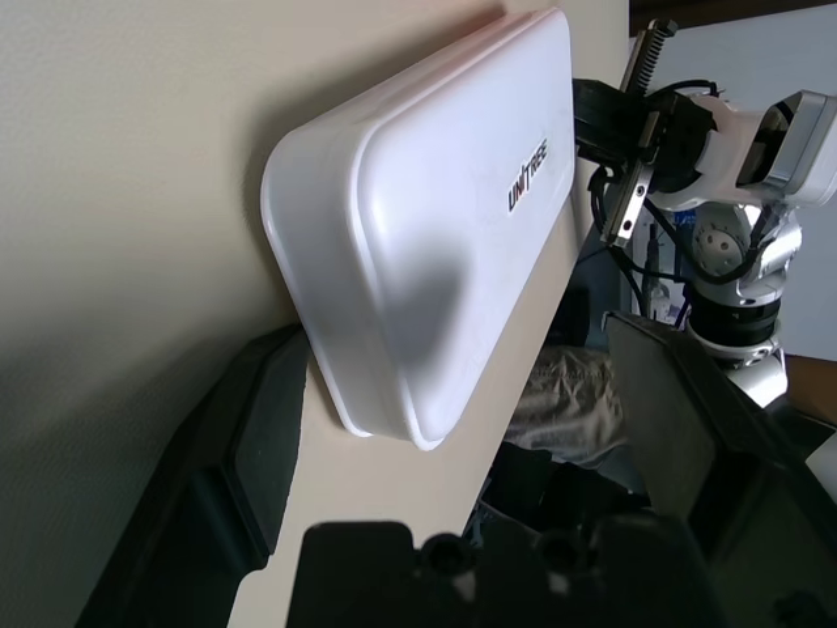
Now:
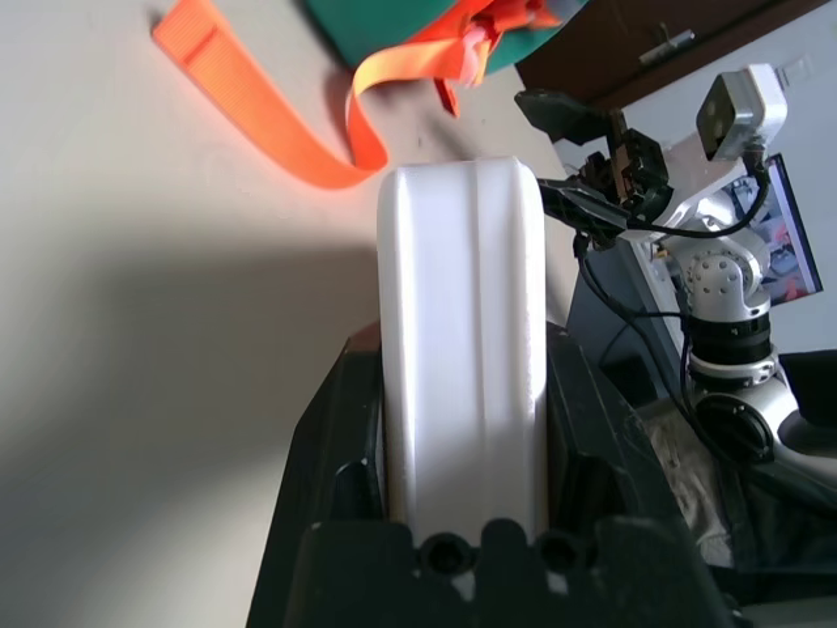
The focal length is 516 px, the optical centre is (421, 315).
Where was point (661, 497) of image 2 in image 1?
on the gripper
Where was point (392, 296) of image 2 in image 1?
moved
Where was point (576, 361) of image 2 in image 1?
on the gripper
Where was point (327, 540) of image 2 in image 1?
on the gripper
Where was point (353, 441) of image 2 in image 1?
on the gripper
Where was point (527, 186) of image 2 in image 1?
moved
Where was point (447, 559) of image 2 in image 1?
on the gripper
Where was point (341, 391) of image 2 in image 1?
on the gripper
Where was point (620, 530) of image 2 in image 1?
on the gripper
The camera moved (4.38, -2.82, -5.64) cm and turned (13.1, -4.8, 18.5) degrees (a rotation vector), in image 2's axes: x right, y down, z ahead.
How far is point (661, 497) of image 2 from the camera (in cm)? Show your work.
Same point in image 1: it moves with the camera, so can't triangulate
Estimated depth ≈ 7.3 cm
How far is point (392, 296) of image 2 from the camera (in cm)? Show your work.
Same point in image 1: it moved, so can't triangulate
Estimated depth ≈ 9.5 cm
